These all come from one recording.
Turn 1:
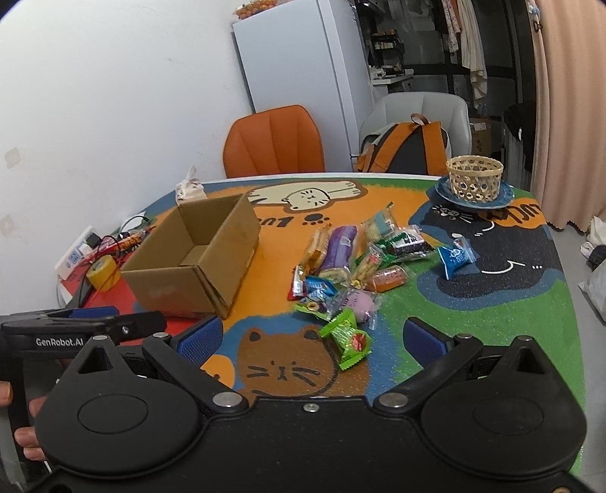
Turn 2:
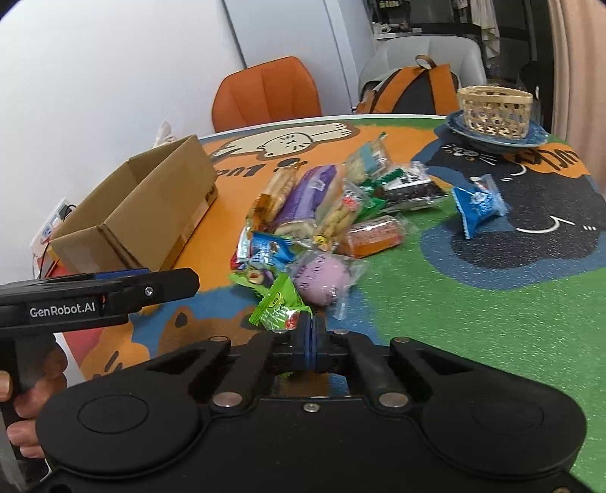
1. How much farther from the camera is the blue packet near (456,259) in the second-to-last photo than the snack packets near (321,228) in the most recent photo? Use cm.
11.6 cm.
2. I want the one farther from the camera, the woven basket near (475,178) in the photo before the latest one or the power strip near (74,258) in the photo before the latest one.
The power strip.
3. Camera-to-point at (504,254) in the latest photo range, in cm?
19.5 cm.
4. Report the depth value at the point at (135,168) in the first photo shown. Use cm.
87.9 cm.
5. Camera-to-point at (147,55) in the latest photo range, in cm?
75.0 cm.
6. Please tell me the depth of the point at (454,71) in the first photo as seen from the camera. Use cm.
236.7 cm.
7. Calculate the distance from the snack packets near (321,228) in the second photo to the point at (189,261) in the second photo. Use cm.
16.5 cm.
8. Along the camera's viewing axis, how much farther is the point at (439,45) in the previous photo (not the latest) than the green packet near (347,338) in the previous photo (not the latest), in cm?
201.7 cm.
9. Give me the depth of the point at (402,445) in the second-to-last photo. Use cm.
4.2 cm.
